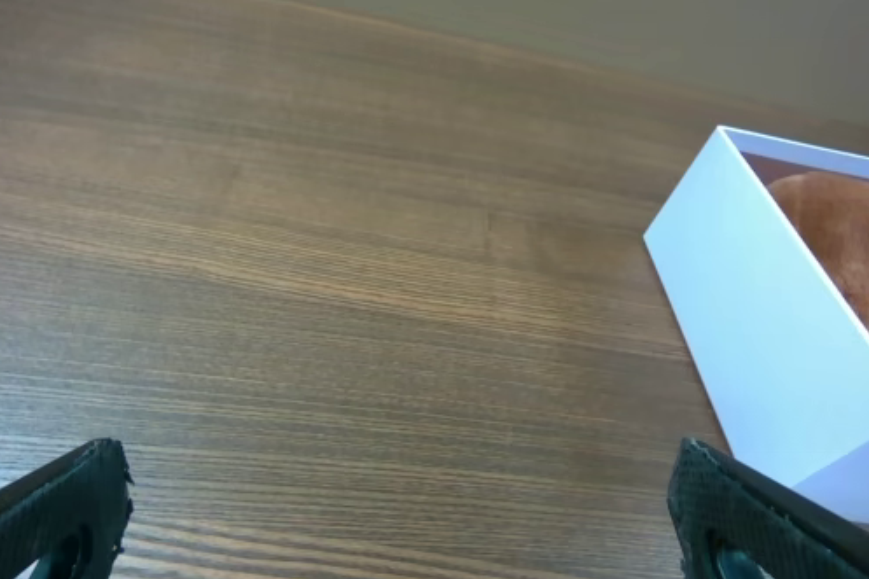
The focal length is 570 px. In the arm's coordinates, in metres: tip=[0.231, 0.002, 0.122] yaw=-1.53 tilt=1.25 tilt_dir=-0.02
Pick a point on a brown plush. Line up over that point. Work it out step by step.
Brown plush: pixel (857, 230)
Going straight down, the gripper lands: below the image
Gap right in the image ≈ 0.255 m
Gap up in the image ≈ 0.182 m
Image right, in the arm's axes = (cos(yaw), sin(yaw)) = (cos(-1.53), sin(-1.53)) = (0.041, -0.999)
Image up, in the arm's axes = (-sin(yaw), cos(yaw)) = (0.999, 0.041)
Move = gap right × image right + gap up × image up = 0.255 × (0.041, -0.999) + 0.182 × (0.999, 0.041) = (0.192, -0.247) m
Goal = tip + move = (0.231, 0.002) + (0.192, -0.247) = (0.423, -0.245) m
Distance to move = √(0.192² + (-0.247)²) = 0.313 m
Lined up already (within 0.02 m)? 0.313 ≥ 0.02, so no
